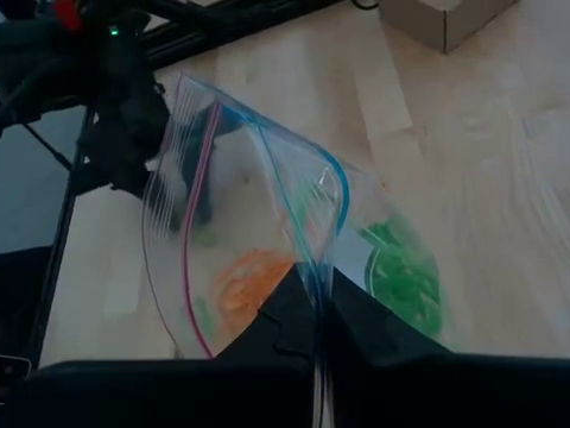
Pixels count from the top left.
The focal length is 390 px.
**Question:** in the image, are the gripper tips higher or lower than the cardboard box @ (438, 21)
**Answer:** lower

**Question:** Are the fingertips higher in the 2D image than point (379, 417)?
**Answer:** yes

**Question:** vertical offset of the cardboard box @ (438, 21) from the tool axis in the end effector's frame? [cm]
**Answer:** up 10.2 cm

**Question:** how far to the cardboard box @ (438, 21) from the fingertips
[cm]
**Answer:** 36.7 cm

